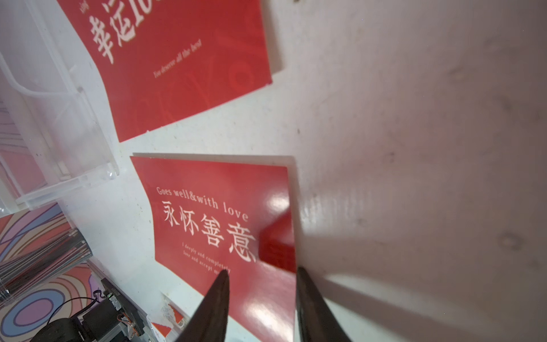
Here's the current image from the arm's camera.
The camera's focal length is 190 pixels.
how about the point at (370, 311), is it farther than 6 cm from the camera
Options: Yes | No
Yes

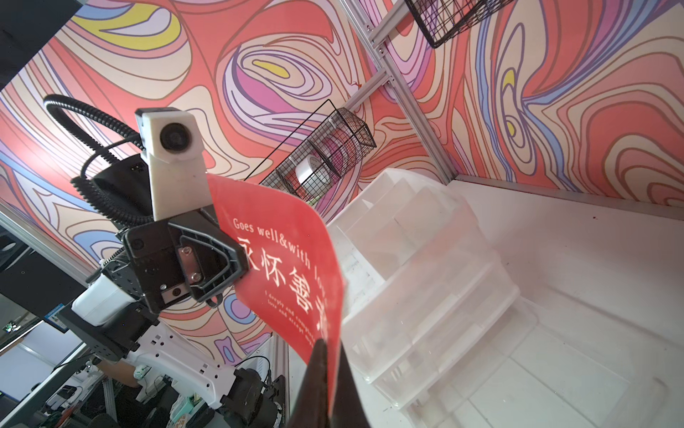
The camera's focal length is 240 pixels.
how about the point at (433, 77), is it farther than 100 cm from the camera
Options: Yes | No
No

